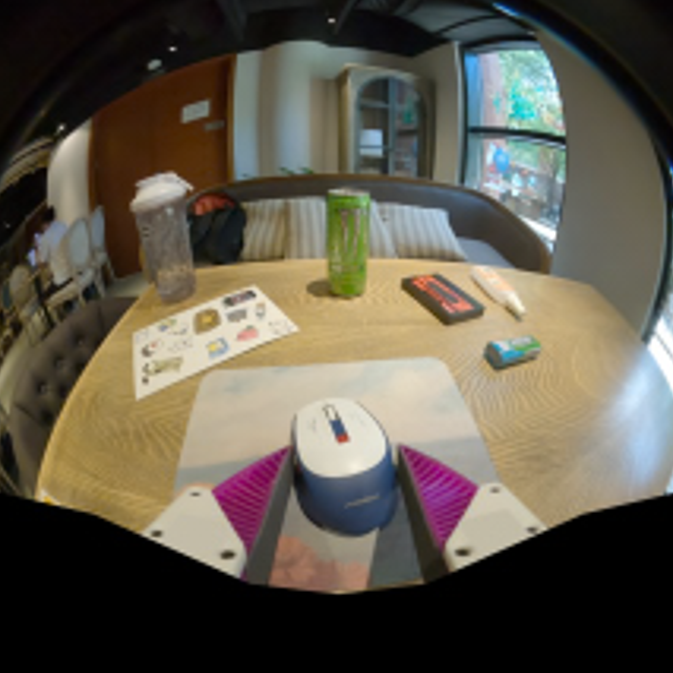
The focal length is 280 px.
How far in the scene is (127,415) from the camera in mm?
231

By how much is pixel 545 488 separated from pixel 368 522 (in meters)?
0.17

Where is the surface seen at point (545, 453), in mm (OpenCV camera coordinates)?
(205, 113, 192)

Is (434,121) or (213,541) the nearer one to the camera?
(213,541)

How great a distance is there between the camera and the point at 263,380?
28.1cm

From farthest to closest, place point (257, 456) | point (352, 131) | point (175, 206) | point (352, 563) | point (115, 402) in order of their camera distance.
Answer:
point (352, 131) → point (175, 206) → point (115, 402) → point (257, 456) → point (352, 563)

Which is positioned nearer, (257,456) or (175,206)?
(257,456)

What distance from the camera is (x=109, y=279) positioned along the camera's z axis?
99.19 inches

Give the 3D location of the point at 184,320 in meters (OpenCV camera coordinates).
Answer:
(-0.231, -0.025, 0.377)

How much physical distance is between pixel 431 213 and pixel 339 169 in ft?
5.42

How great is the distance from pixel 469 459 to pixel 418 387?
94mm

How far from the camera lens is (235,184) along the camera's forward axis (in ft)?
4.46

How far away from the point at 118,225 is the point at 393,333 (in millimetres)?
3712

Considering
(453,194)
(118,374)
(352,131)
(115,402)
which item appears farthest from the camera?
(352,131)

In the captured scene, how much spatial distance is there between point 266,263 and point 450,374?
41.8 cm

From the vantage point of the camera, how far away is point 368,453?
0.478 feet

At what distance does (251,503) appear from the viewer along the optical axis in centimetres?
9.3

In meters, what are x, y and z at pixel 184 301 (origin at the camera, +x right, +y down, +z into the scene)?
(-0.263, -0.062, 0.427)

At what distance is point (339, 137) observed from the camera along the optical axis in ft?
7.28

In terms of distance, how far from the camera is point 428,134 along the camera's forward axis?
2.10 metres

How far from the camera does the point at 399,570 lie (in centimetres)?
13.1

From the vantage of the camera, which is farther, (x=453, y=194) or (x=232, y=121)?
(x=232, y=121)

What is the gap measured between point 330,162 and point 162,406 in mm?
2920
